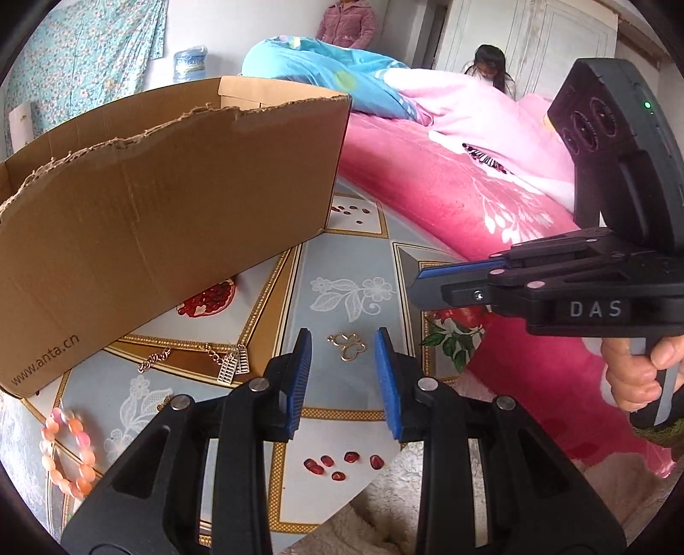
**Question:** depth from camera for the gold butterfly pendant at (347, 347)
**Answer:** 14.7 cm.

**Question:** How far away does the surface at (531, 173) sit from the point where this was shot?
**Answer:** 38.6 cm.

**Question:** Report the depth value at the surface at (151, 362).
**Answer:** 11.1 cm.

**Question:** What depth would a depth sensor at the camera report for the cardboard box at (172, 205)?
**Answer:** 10.2 cm.

**Question:** How far does the camera sit from the surface at (217, 159)?
**Answer:** 10.7 cm.

